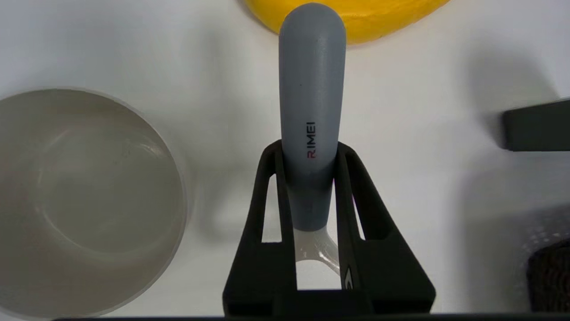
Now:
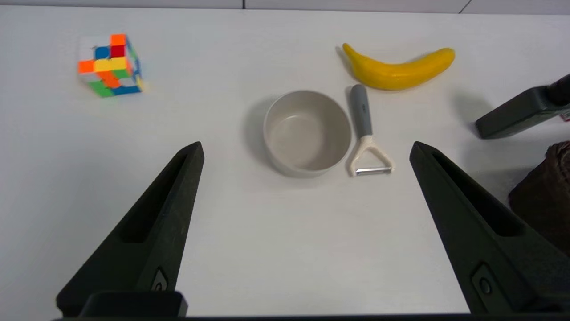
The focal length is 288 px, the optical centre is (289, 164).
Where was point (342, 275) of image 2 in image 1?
out of view
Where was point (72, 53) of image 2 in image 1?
out of view
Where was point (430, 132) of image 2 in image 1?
[409, 139]
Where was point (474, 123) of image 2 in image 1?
[500, 115]
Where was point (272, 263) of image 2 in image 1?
out of view
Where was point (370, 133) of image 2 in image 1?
hidden
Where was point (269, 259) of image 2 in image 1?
out of view
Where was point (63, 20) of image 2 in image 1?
out of view
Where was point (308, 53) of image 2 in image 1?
out of view
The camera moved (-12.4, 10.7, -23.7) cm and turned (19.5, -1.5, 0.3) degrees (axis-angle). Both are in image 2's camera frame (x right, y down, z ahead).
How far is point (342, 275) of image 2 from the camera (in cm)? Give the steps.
Match in image 1: out of view, so can't triangulate
Depth ≈ 36.7 cm
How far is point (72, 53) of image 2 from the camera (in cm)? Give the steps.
Match in image 1: out of view, so can't triangulate
Depth ≈ 41.3 cm
